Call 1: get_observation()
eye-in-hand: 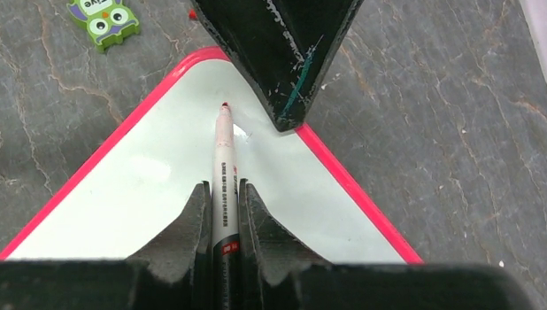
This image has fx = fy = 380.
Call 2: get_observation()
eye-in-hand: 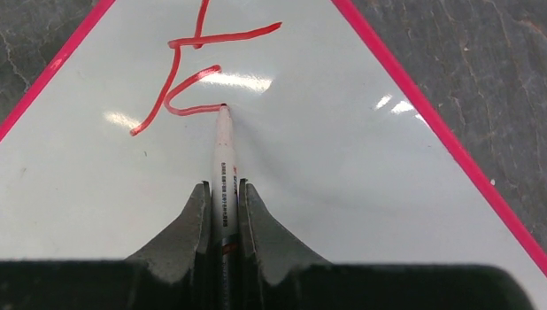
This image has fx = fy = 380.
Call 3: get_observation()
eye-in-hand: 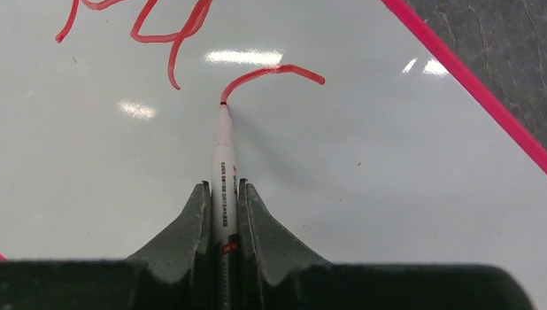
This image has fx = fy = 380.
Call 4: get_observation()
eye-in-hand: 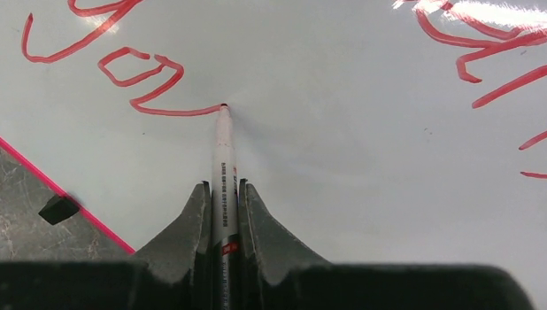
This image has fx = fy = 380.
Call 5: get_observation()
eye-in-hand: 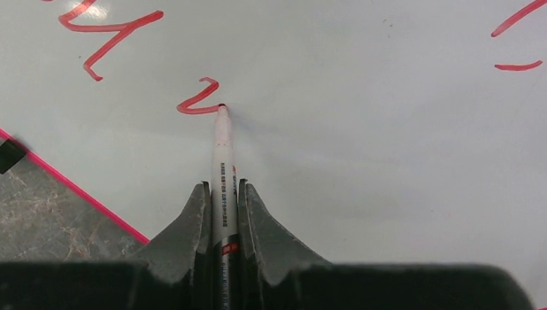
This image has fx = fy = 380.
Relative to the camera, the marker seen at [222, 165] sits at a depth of 14.5 cm.
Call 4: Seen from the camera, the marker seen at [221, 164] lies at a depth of 14.6 cm.
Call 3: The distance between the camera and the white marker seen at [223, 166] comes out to 14.6 cm.
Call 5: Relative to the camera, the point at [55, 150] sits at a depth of 21.2 cm.
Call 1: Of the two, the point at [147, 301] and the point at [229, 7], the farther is the point at [229, 7].
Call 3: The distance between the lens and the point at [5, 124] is 20.7 cm.
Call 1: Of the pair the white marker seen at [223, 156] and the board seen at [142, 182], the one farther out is the board.
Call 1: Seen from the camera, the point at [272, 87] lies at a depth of 16.0 cm.
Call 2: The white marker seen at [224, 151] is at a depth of 15.4 cm.
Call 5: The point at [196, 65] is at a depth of 17.2 cm.
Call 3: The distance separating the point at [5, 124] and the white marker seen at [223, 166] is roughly 15.2 cm.
